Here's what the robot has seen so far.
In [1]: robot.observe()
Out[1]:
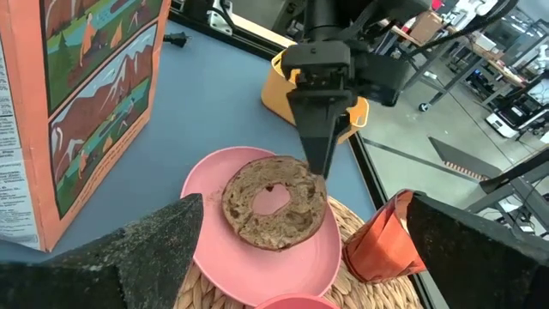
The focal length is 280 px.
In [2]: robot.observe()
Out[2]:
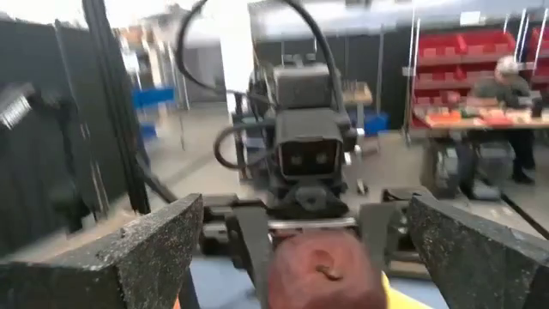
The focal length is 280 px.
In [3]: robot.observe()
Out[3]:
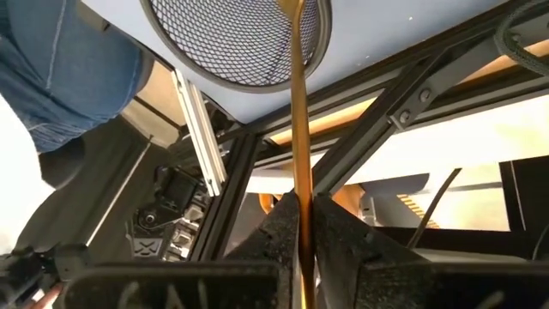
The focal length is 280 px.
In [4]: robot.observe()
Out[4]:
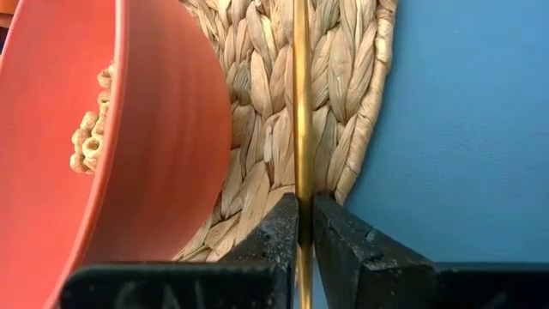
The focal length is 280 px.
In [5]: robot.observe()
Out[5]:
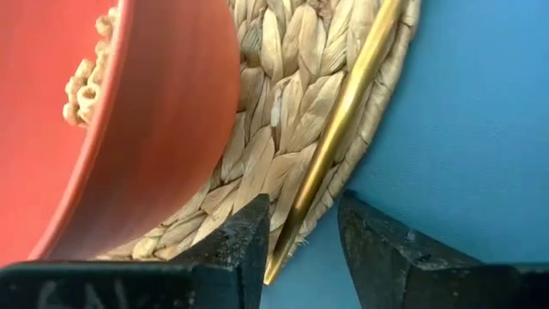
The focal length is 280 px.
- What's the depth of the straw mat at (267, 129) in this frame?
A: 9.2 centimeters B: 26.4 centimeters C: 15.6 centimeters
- A
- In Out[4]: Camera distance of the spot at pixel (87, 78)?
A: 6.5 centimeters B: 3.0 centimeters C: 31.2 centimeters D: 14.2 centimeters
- D
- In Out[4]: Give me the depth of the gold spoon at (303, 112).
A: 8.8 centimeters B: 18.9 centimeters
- A
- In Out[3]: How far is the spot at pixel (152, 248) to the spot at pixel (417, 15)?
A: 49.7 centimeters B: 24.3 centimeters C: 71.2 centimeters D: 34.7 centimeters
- A
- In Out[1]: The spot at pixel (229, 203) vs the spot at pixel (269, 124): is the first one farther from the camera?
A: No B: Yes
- A
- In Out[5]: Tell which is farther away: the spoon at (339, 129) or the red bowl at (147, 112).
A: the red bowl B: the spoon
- B
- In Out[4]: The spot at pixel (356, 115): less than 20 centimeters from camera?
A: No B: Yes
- B
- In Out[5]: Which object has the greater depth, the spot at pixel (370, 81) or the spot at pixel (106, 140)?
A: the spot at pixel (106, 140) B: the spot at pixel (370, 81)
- B
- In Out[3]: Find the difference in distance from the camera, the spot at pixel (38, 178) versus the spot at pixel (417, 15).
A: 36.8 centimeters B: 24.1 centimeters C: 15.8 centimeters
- A
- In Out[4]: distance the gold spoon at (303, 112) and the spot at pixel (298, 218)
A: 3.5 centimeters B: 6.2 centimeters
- A
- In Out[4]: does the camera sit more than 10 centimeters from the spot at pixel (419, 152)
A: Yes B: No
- B
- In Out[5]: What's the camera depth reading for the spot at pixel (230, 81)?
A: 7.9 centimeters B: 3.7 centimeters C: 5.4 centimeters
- A
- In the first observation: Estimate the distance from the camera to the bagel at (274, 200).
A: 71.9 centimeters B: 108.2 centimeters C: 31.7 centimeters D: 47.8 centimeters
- C
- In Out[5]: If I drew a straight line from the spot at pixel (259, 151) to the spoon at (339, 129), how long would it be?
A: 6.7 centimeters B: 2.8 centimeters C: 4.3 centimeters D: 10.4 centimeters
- B
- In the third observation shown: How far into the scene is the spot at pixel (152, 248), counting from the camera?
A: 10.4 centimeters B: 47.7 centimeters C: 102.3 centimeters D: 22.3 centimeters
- B
